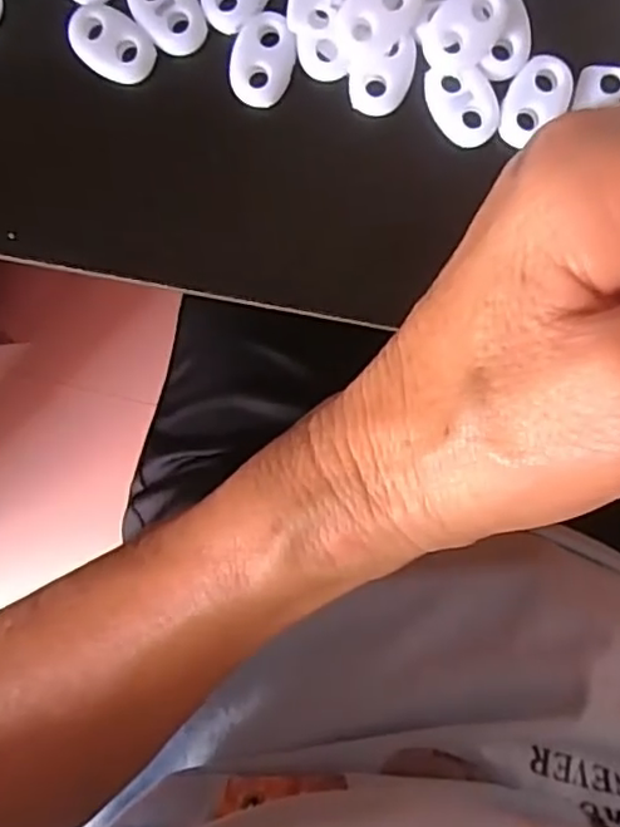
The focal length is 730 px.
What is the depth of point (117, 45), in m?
0.181
